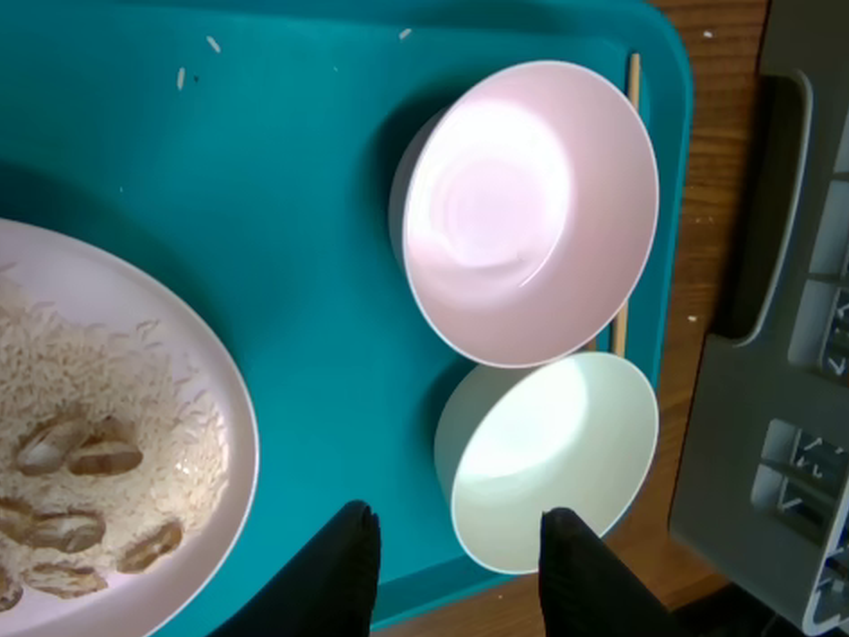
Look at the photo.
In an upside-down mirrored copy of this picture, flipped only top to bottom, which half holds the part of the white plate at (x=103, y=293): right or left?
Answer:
left
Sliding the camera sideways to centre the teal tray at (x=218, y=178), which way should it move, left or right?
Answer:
left
